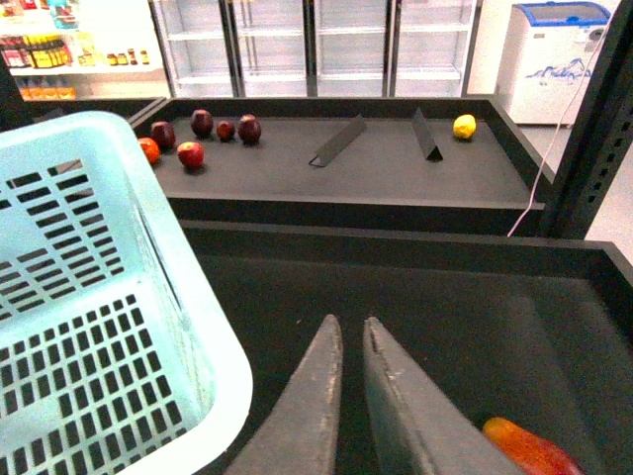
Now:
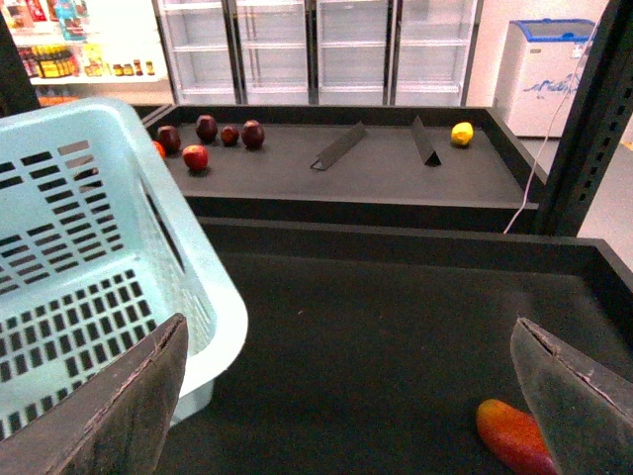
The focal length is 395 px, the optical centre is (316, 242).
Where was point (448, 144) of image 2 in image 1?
[450, 138]
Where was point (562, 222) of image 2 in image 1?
[569, 224]
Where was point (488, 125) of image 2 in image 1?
[491, 117]
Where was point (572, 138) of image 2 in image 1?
[581, 137]
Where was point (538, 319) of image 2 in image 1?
[543, 323]
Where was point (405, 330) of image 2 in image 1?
[406, 339]
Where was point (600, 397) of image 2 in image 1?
on the gripper
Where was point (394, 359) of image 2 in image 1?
hidden
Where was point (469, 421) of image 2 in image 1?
hidden
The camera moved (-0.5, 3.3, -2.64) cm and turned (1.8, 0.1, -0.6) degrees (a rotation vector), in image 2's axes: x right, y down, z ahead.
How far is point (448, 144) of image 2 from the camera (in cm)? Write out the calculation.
Match in image 1: (450, 138)
Lens distortion: small
Corrected for the turn = (450, 138) rotated by (-1.8, -0.1, 0.6) degrees = (449, 153)
Shift in y = 153 - 144 = 9 px, too small to triangulate
Depth by eye ~ 129.8 cm
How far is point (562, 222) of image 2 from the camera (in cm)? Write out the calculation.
Match in image 1: (569, 224)
Lens distortion: small
Corrected for the turn = (569, 224) rotated by (-1.8, -0.1, 0.6) degrees = (568, 239)
Shift in y = 239 - 222 = 17 px
Pixels from centre = 239 - 242 = -3 px
Depth = (focal length * move down - pixels from centre * move ahead) / shift = (395 * 3.3 - (-3) * (-2.64)) / 17 = (1303.5 - 7.92) / 17 = 1295.58 / 17 = 76.2 cm
